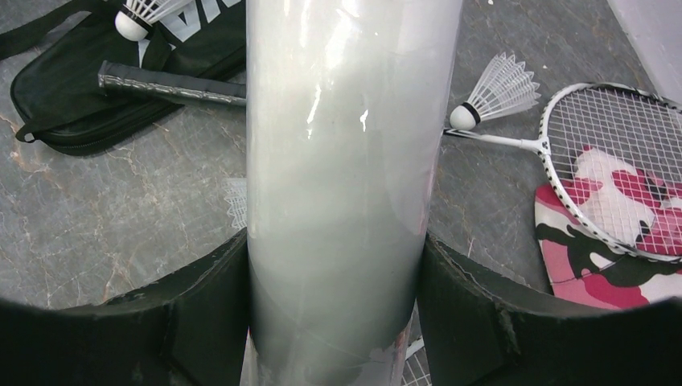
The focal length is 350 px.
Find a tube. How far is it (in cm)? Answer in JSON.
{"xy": [351, 58], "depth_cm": 8.3}
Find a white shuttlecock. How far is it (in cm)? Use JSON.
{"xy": [503, 96], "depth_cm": 33.1}
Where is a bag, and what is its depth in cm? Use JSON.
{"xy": [81, 120], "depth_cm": 29.4}
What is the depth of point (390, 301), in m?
0.11
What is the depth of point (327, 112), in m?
0.09
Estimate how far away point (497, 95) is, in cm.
33.2
